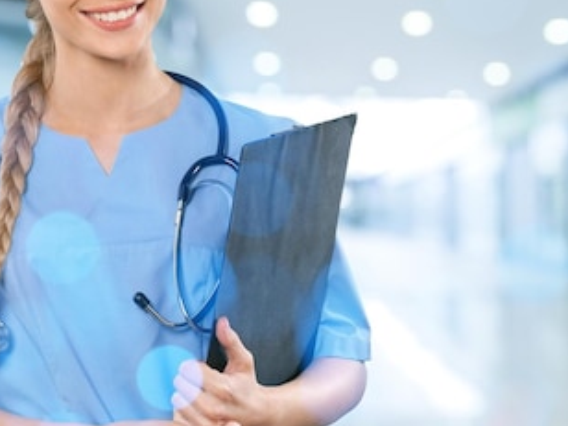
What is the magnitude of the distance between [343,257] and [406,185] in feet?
91.5

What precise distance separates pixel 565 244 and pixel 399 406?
8.95 m

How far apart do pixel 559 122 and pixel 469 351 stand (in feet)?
25.1

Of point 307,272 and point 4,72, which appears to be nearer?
point 307,272

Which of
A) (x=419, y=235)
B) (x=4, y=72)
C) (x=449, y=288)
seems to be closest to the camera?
(x=4, y=72)

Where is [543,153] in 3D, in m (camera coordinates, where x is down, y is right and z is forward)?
(-1.06, 4.64, 12.94)

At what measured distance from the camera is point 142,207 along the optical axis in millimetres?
651

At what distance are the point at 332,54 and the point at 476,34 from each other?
1825 millimetres

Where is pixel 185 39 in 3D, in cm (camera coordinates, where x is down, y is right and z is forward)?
(-166, -93, 731)

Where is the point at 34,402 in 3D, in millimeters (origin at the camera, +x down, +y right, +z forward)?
(149, -194, 623)

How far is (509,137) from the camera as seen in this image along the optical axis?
14516 mm

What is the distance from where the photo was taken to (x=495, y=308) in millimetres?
7590

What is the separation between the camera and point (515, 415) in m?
3.56

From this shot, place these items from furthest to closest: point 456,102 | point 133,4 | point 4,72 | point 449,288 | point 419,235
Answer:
point 419,235
point 456,102
point 449,288
point 4,72
point 133,4

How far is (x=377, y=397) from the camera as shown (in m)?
4.06

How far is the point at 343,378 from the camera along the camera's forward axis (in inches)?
25.5

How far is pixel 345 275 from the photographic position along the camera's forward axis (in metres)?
0.70

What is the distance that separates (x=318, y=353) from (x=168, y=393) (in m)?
0.13

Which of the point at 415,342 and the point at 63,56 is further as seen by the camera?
the point at 415,342

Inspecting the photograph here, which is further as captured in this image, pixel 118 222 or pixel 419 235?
pixel 419 235

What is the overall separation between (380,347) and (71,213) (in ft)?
16.6

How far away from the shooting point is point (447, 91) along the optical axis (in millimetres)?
12149

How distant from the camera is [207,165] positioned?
645 mm
